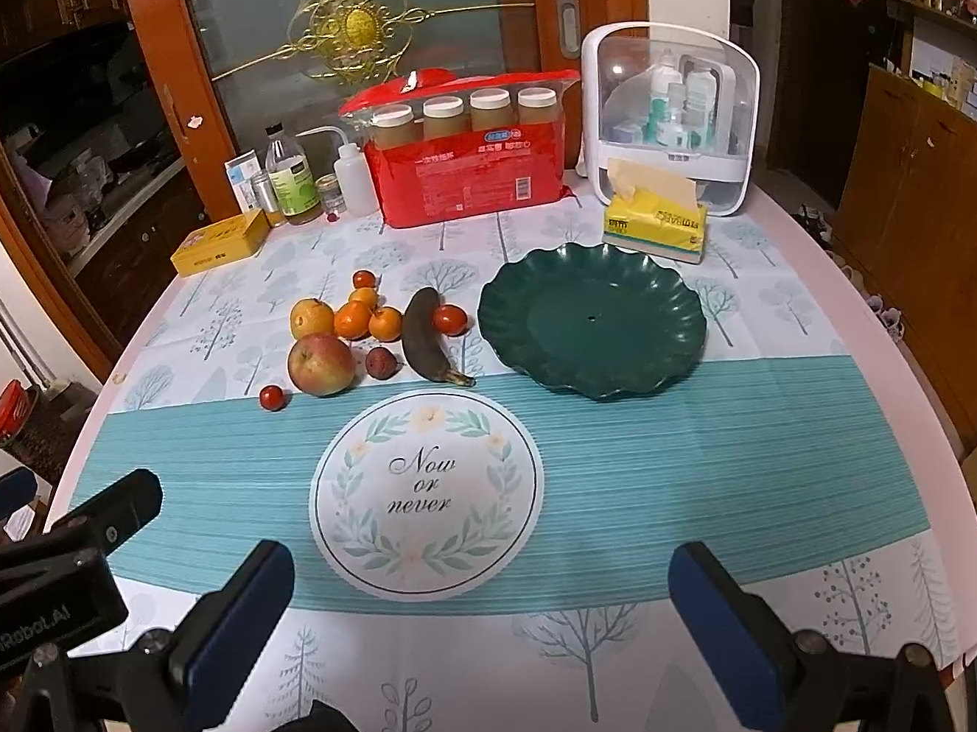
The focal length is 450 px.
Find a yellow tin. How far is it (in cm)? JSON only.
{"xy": [222, 242], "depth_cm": 65.8}
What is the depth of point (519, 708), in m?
0.258
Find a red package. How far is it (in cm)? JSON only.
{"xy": [473, 180], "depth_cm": 59.3}
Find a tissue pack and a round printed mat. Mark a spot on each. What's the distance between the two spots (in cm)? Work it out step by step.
Tissue pack: pixel (657, 224), depth ≈ 50.8 cm
Round printed mat: pixel (426, 496), depth ≈ 36.8 cm
Offset across the image ≈ 41.2 cm
Depth offset = 50.8 - 36.8 = 14.0 cm
Distance = √(offset across the image² + depth offset²) = √(41.2² + 14.0²) = 43.5 cm
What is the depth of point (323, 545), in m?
0.350
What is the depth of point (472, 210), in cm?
63.9
